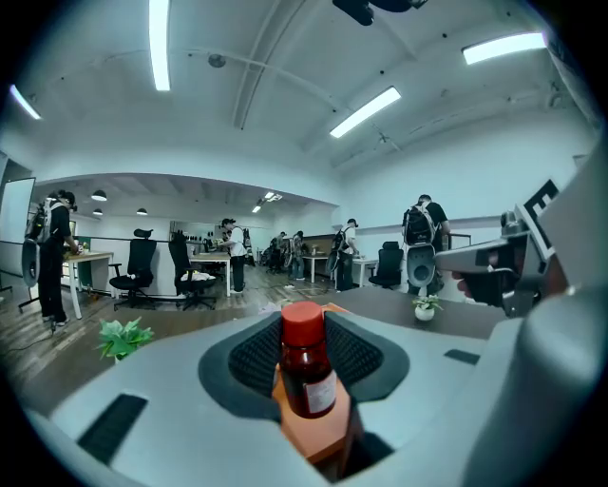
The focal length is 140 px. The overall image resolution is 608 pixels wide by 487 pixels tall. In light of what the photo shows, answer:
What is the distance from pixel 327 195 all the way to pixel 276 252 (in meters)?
2.92

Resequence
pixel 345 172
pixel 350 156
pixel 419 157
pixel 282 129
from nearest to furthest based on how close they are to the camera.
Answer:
pixel 419 157 < pixel 282 129 < pixel 350 156 < pixel 345 172

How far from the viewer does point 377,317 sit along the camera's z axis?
43.8cm

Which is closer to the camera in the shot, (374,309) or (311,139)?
(374,309)

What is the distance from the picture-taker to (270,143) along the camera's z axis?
8.798 feet

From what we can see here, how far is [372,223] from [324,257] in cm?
173.4

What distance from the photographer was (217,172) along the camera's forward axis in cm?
221.2

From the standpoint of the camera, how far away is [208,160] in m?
2.11

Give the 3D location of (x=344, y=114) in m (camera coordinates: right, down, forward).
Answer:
(0.729, -2.293, 2.008)

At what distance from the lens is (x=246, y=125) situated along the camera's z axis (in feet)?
7.46

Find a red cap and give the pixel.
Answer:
[304, 325]

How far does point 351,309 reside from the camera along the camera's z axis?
51.9 cm

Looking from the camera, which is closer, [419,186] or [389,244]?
[419,186]

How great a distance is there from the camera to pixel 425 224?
4.026ft

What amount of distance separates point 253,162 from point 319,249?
3.37 m

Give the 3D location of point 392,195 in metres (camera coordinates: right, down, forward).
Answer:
(1.833, -0.971, 2.594)

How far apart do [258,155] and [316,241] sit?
329.2 centimetres

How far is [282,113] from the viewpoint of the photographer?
212.2cm
